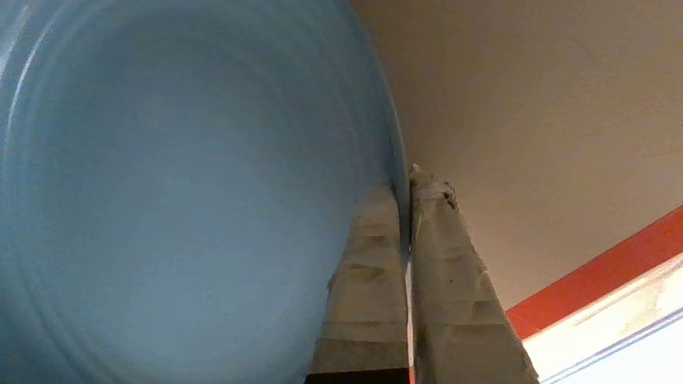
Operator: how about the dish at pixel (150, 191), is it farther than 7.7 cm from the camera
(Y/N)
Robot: Y
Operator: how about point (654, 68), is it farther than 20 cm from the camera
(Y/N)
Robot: N
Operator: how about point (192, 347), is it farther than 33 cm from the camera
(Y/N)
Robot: N
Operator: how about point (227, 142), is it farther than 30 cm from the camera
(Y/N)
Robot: N
